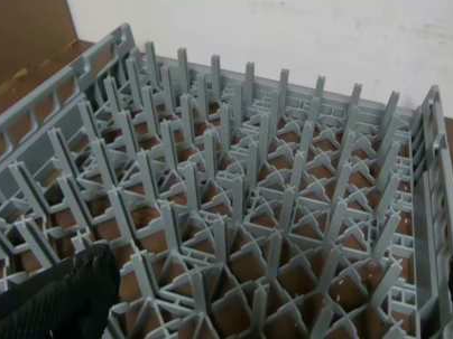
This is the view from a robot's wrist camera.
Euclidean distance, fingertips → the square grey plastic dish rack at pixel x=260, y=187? 14.2 in
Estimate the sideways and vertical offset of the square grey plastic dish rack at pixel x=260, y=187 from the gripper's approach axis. left by 0.9 in / down by 7.2 in
